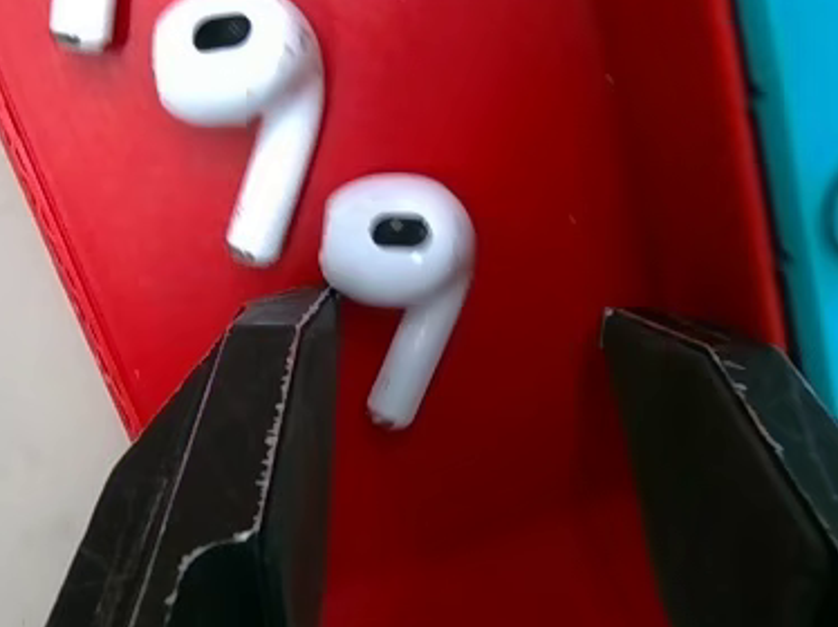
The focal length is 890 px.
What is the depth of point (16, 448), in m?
0.106
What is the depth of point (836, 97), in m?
0.104
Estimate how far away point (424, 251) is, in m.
0.094
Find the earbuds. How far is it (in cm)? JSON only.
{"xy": [399, 260], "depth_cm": 9.4}
